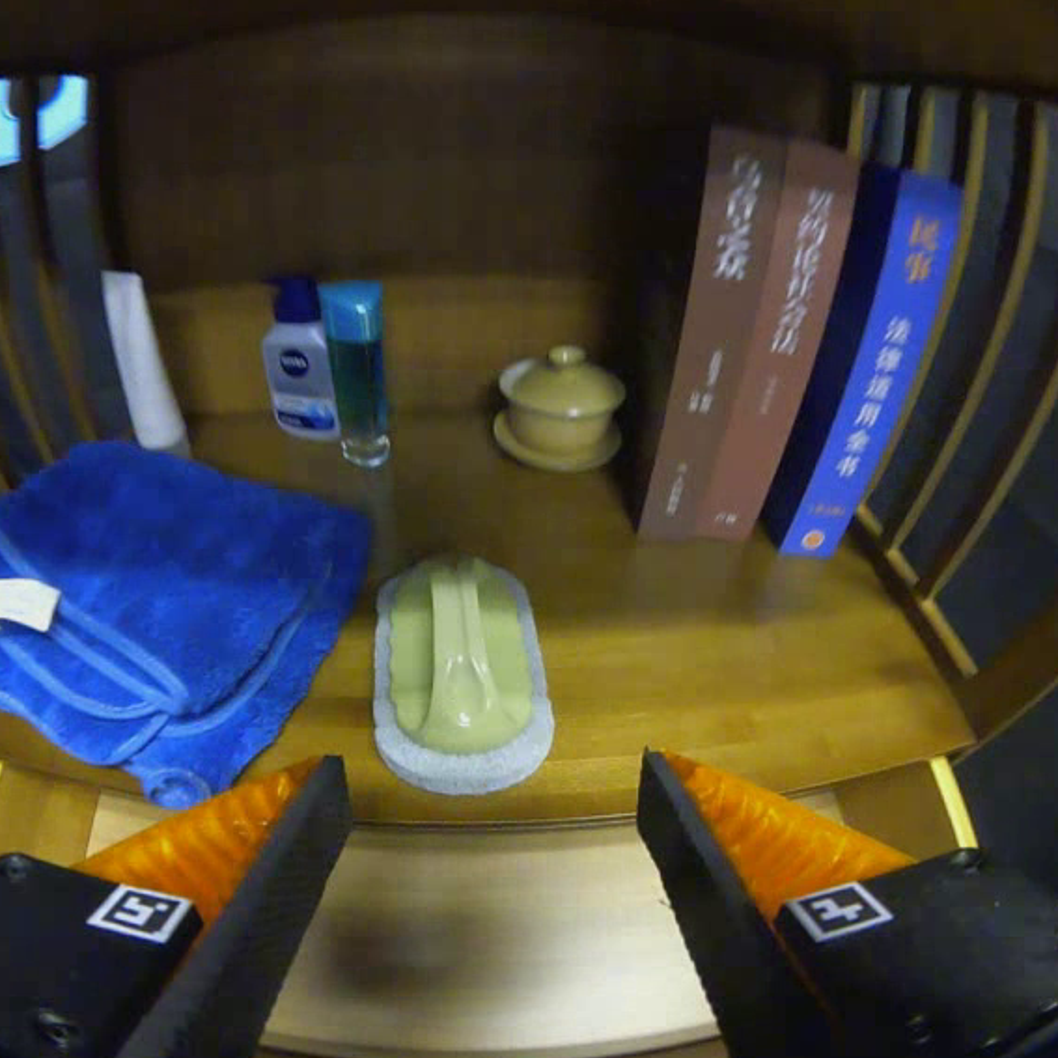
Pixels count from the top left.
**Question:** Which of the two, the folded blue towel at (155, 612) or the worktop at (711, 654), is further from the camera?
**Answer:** The worktop

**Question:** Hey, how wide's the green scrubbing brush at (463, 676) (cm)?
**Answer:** About 7 centimeters

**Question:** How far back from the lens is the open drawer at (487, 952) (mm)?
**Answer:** About 253 millimeters

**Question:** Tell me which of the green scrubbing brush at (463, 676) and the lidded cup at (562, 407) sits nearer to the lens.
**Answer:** The green scrubbing brush

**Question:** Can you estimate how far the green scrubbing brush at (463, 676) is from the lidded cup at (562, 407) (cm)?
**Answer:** About 22 centimeters

